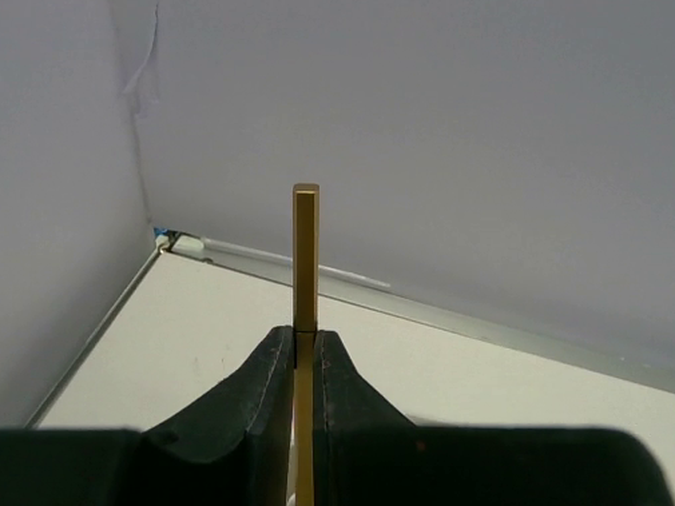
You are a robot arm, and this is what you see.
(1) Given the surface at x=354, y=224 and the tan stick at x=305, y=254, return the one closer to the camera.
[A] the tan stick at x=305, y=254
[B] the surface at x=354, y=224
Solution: A
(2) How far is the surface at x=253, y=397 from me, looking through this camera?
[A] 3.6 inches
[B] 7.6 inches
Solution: A
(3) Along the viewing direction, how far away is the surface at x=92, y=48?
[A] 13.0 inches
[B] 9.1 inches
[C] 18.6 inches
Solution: A
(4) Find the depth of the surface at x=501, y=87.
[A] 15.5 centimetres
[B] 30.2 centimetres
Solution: B
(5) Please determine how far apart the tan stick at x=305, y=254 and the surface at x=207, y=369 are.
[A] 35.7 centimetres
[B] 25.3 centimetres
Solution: B
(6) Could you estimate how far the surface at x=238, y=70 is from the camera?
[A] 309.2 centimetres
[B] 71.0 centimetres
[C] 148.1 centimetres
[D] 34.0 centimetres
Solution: D
